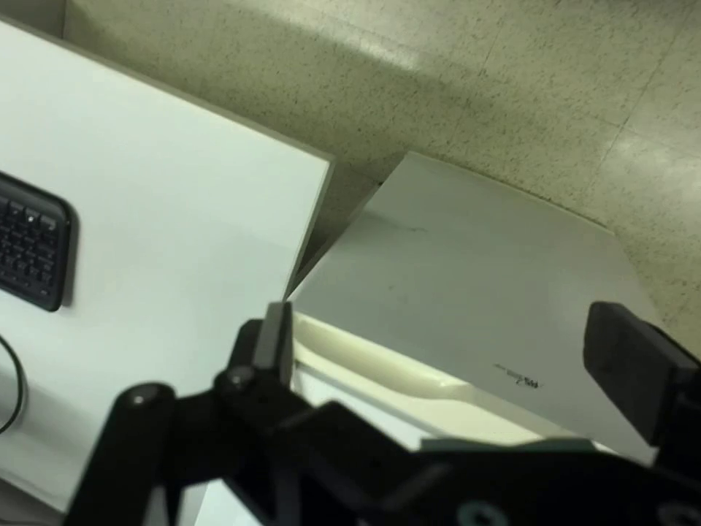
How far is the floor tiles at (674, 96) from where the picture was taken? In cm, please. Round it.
100
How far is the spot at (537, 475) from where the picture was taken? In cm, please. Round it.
9
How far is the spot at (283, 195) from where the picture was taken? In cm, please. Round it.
57
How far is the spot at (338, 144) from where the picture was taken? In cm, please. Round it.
120
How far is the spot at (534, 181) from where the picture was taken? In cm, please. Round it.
111
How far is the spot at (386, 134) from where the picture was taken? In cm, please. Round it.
116
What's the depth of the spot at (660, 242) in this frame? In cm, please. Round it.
109
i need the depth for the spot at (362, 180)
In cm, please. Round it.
121
